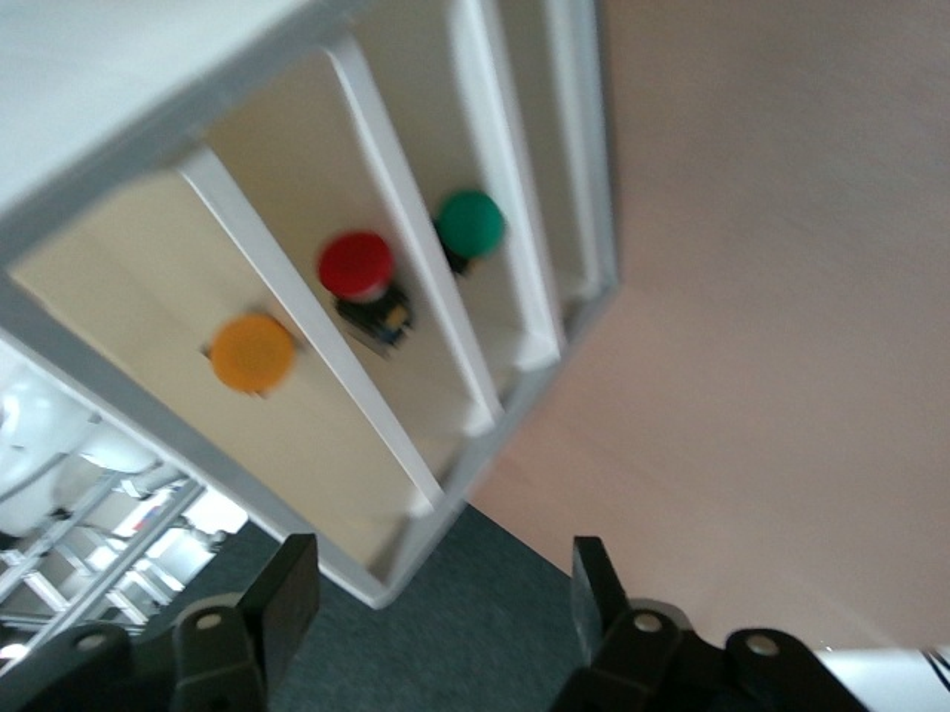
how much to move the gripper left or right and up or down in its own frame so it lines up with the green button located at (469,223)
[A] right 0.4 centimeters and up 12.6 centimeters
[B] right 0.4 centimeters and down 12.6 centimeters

[A]

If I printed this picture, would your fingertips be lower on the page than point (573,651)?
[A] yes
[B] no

[B]

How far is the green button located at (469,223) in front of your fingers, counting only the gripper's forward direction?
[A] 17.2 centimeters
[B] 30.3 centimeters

[A]

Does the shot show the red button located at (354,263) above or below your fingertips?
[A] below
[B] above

[B]

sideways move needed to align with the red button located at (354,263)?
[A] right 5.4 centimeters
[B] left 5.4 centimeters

[B]

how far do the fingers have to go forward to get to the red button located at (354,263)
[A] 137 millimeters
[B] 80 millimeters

[A]

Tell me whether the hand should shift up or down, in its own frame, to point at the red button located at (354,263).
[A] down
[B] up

[B]

